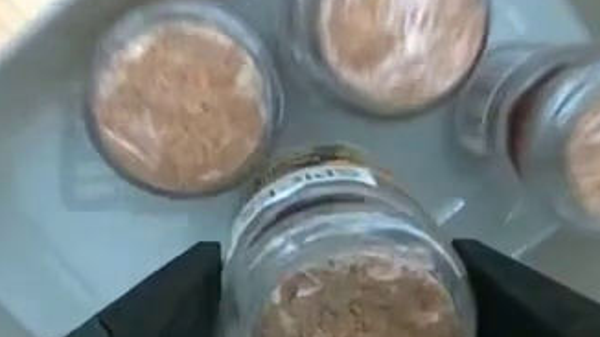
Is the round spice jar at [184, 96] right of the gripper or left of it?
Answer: left
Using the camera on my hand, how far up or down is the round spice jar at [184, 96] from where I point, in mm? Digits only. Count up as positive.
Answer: 30
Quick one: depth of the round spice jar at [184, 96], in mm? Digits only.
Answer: 104
